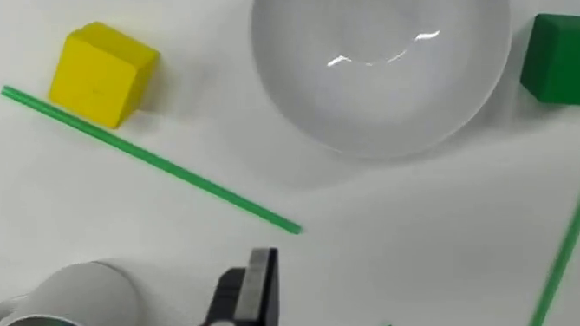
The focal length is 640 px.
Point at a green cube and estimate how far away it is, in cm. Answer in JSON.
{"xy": [577, 62], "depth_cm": 39.6}
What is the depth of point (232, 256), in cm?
52.2
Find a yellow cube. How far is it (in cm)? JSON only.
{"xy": [101, 77], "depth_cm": 40.8}
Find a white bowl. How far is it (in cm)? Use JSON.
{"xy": [377, 28], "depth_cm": 42.5}
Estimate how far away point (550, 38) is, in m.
0.401
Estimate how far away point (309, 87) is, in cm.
41.7
